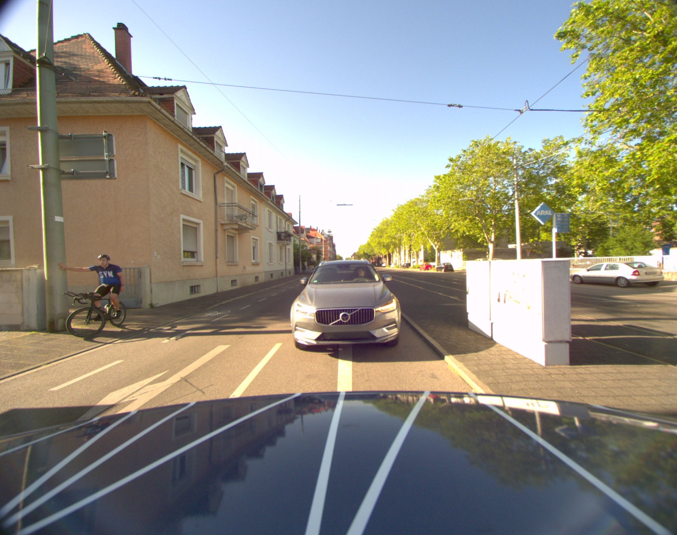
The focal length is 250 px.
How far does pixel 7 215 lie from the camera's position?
31.0ft

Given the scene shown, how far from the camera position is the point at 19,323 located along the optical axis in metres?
5.93

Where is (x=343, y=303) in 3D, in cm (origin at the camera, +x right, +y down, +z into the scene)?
(9, 61, 422)

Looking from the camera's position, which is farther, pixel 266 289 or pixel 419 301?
pixel 266 289

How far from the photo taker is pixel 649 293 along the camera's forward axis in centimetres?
1176

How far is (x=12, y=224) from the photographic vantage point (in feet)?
31.0

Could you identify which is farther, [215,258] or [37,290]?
[215,258]

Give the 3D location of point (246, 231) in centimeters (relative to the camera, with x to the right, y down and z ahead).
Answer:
(-618, -242, 1696)

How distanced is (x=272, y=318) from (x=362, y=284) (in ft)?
13.2

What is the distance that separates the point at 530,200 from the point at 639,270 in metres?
14.1

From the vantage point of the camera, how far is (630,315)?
21.2ft

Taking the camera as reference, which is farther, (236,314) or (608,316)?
(236,314)

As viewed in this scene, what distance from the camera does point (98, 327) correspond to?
625 cm

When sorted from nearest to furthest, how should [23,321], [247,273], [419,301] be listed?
1. [23,321]
2. [419,301]
3. [247,273]

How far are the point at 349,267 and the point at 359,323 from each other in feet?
7.64

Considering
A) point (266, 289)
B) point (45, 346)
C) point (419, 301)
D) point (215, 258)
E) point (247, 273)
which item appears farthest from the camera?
point (247, 273)

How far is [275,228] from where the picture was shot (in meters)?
25.9

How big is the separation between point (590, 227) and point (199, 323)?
61276mm

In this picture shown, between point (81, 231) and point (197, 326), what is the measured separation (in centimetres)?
645

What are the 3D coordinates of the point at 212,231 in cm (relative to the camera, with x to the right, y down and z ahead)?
(-691, -198, 1380)

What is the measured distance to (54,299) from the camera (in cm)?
598

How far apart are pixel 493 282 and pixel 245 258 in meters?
16.8

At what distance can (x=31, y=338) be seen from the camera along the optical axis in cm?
591
